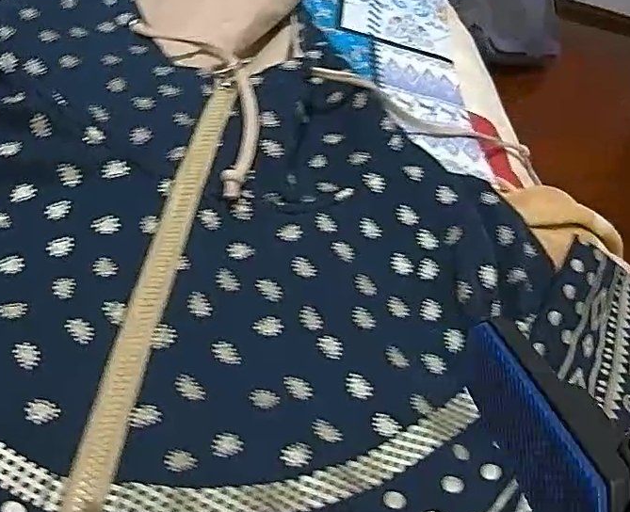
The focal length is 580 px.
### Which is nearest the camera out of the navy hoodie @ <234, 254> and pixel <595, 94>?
The navy hoodie @ <234, 254>

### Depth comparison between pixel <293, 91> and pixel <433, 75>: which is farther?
Pixel <433, 75>

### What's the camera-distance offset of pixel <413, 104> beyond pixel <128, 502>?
~0.270 metres

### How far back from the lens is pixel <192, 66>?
~0.336 metres

